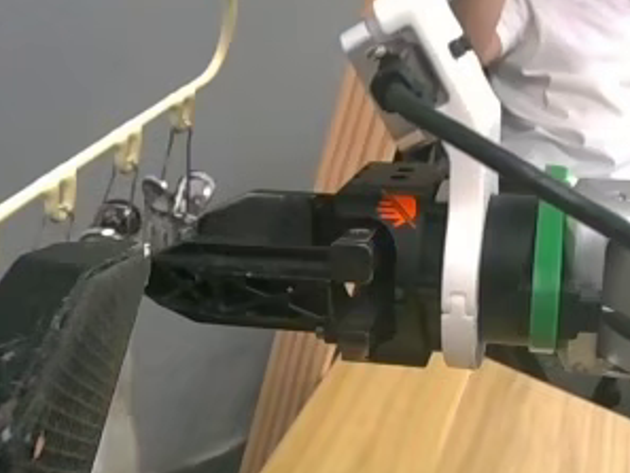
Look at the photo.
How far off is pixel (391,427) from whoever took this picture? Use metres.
Approximately 0.56 m.
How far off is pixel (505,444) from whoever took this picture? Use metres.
Approximately 0.55 m.
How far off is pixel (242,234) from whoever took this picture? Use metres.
Approximately 0.26 m.
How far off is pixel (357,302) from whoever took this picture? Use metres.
Approximately 0.25 m.
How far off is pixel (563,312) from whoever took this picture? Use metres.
Approximately 0.25 m.
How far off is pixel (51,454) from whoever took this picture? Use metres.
Approximately 0.07 m.
